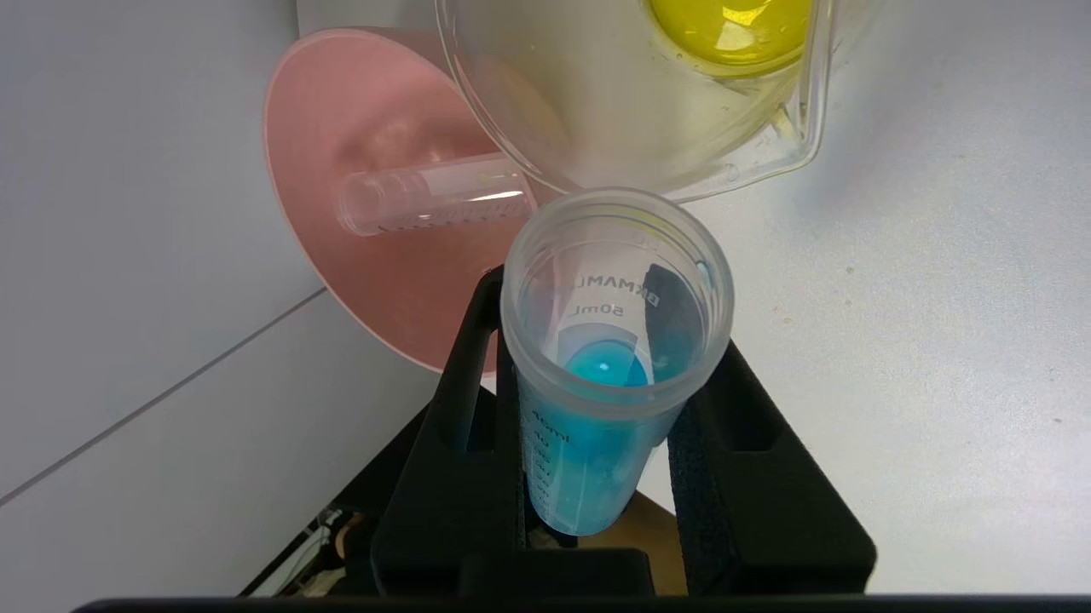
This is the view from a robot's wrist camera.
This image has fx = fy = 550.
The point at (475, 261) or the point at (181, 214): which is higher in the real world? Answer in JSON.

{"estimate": "point at (181, 214)"}

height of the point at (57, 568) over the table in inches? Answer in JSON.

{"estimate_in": 8.5}

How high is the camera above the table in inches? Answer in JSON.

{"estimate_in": 8.3}

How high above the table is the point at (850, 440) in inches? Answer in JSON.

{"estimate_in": 0.0}

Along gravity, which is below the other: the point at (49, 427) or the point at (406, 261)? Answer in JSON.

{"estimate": "point at (406, 261)"}

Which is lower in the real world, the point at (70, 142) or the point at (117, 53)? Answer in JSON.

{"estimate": "point at (117, 53)"}

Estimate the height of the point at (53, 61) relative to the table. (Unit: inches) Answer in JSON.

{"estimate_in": 4.5}

